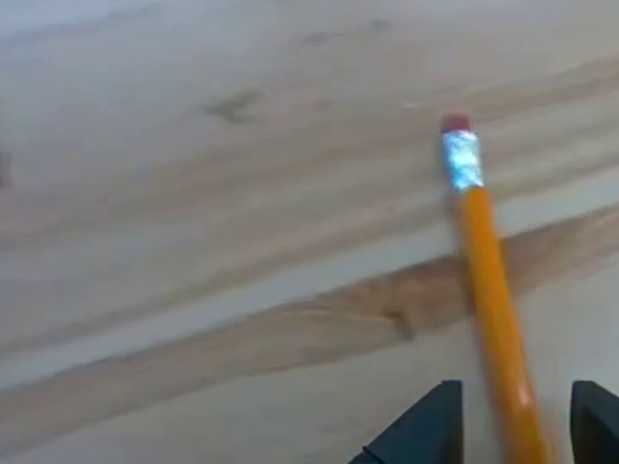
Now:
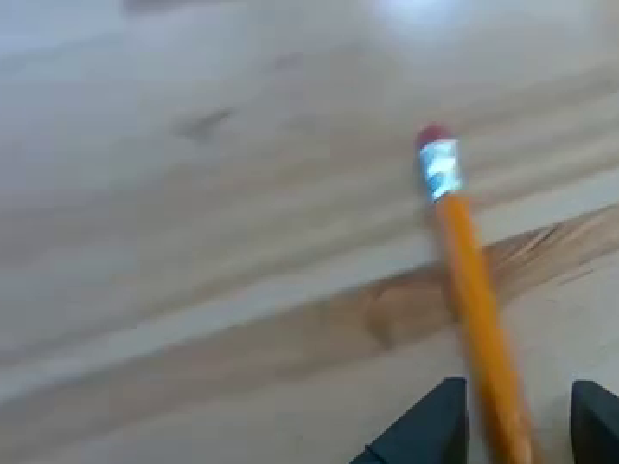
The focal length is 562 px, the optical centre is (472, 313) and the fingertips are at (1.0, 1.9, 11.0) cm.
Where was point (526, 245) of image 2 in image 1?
[545, 238]
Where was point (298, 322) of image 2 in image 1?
[319, 310]
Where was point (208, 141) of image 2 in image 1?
[236, 125]
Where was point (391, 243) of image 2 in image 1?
[413, 232]
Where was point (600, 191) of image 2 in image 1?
out of view
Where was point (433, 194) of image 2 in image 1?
[454, 185]
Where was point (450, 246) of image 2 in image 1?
[468, 239]
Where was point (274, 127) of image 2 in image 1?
[299, 111]
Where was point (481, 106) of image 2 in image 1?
[505, 94]
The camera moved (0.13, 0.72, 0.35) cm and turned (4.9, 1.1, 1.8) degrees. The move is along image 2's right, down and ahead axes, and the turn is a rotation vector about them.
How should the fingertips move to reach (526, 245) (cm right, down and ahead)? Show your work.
In image 1: (545, 238)
Lens distortion: small
Corrected for the turn = (545, 238) rotated by (-4.9, -1.1, -1.8) degrees = (532, 285)
Disparity in y = 285 − 245 = 40 px
Pixels from centre = 285 − 313 = -28 px
Depth = (focal length × move down − pixels from centre × move ahead) ÷ disparity = (562 × 0.72 − (-28) × 0.35) ÷ 40 = (404.64 − (-9.8)) ÷ 40 = 414.44 ÷ 40 = 10.4 cm
Right of the camera = (x − centre x) × depth ÷ focal length = (526 − 472) × 10.4 ÷ 562 = 1.0 cm
Down from the camera = (y − centre y) × depth ÷ focal length = (245 − 313) × 10.4 ÷ 562 = -1.3 cm
From the fingertips = (right, down, depth) − fingertips = (1.0, -1.3, 10.4) − (1.0, 1.9, 11.0) = (0.0, -3.2, -0.6) cm
Would closing now pinch that exact spot? no
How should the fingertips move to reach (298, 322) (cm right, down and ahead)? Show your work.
In image 1: (319, 310)
Lens distortion: small
Corrected for the turn = (319, 310) rotated by (-4.9, -1.1, -1.8) degrees = (308, 363)
Disparity in y = 363 − 322 = 41 px
Pixels from centre = 363 − 313 = 50 px
Depth = (focal length × move down − pixels from centre × move ahead) ÷ disparity = (562 × 0.72 − 50 × 0.35) ÷ 41 = (404.64 − 17.5) ÷ 41 = 387.14 ÷ 41 = 9.4 cm
Right of the camera = (x − centre x) × depth ÷ focal length = (298 − 472) × 9.4 ÷ 562 = -2.9 cm
Down from the camera = (y − centre y) × depth ÷ focal length = (322 − 313) × 9.4 ÷ 562 = 0.2 cm
From the fingertips = (right, down, depth) − fingertips = (-2.9, 0.2, 9.4) − (1.0, 1.9, 11.0) = (-3.9, -1.7, -1.6) cm
Would closing now pinch that exact spot? no
